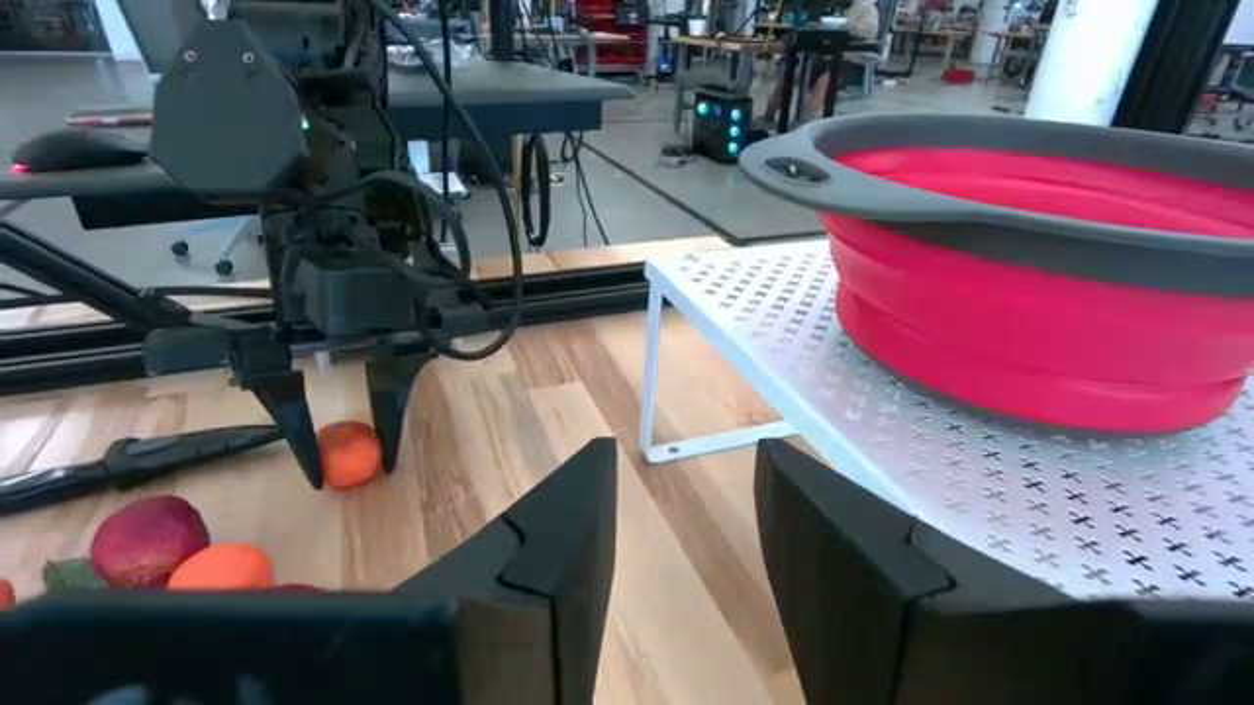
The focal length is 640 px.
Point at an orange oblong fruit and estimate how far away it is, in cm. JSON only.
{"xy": [349, 447], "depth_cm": 37.4}
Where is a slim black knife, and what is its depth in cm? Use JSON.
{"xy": [142, 459], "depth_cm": 37.6}
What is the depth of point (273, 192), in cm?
27.7
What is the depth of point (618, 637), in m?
0.299
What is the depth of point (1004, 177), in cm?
30.6
